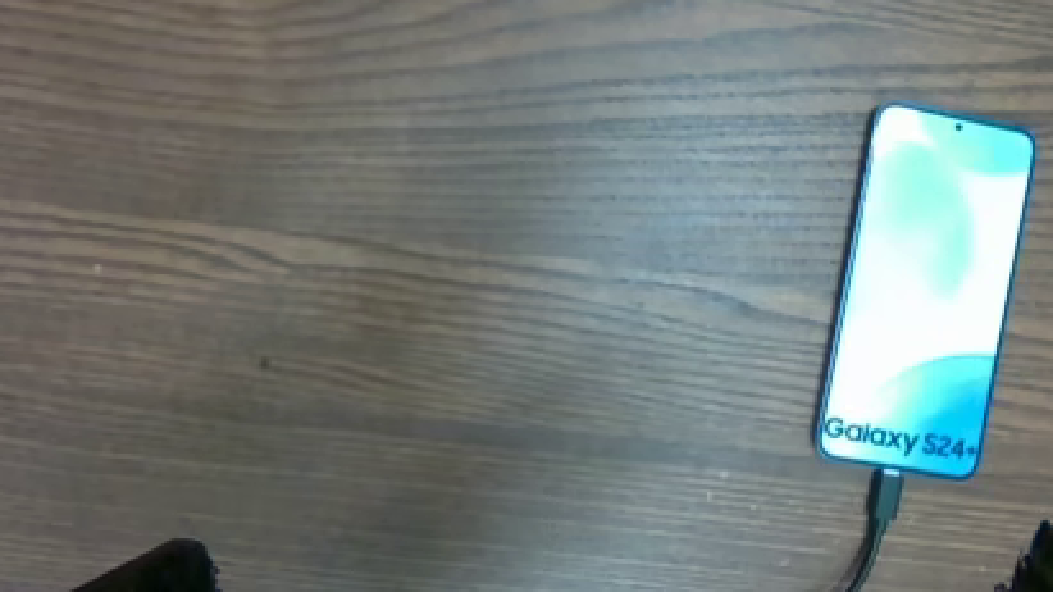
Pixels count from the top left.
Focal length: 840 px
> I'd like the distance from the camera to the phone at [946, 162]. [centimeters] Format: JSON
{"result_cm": 36}
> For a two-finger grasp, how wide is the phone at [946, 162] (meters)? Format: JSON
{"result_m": 0.08}
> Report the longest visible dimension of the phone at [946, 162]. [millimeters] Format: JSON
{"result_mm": 156}
